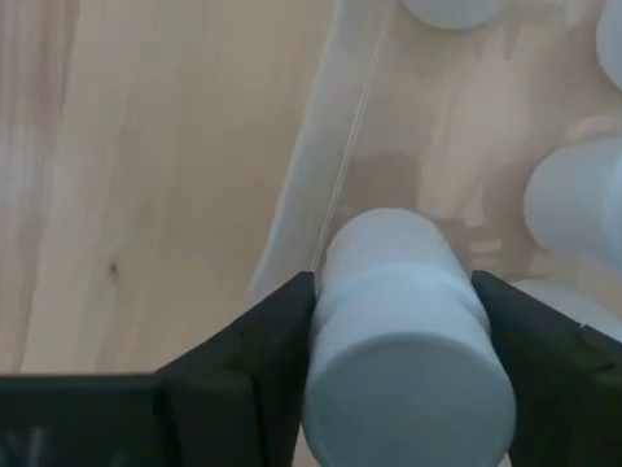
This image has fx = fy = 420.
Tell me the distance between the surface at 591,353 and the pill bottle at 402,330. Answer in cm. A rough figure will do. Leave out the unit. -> 3
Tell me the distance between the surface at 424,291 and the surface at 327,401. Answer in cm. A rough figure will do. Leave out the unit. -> 3
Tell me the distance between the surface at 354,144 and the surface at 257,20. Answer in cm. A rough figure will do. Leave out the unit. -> 6
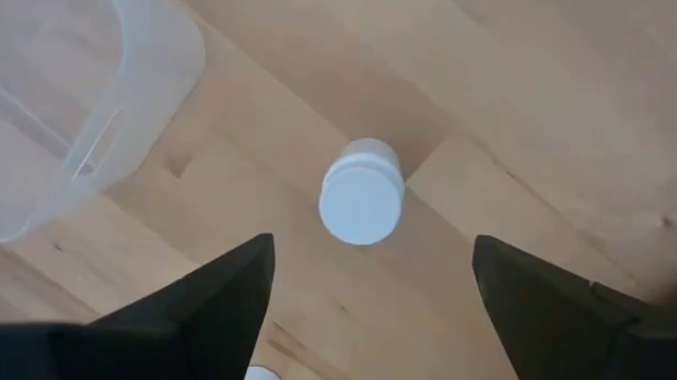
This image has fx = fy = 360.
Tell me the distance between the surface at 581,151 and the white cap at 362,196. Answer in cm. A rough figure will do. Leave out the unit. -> 14
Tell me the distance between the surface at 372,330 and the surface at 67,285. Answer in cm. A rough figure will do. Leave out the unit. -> 26
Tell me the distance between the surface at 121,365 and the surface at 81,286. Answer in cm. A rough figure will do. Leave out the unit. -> 32
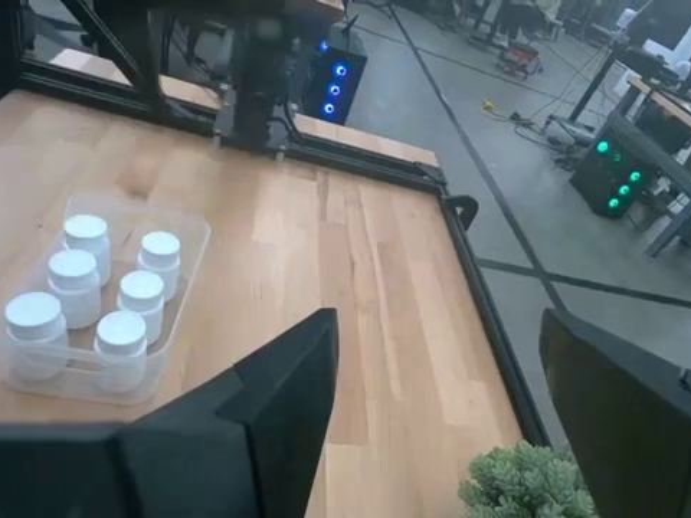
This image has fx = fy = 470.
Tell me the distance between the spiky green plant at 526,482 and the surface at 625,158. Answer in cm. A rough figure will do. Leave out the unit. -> 367
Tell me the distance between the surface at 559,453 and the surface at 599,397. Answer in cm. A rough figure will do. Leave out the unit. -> 37
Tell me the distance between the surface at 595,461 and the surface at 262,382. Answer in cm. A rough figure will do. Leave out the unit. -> 6
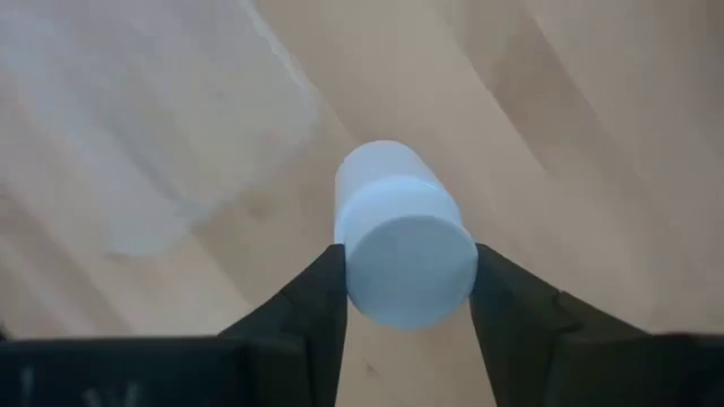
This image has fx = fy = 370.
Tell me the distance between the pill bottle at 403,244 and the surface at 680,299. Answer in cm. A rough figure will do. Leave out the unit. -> 29
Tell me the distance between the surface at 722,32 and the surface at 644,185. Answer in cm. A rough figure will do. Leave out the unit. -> 11
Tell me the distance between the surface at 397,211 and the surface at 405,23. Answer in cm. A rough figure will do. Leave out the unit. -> 21
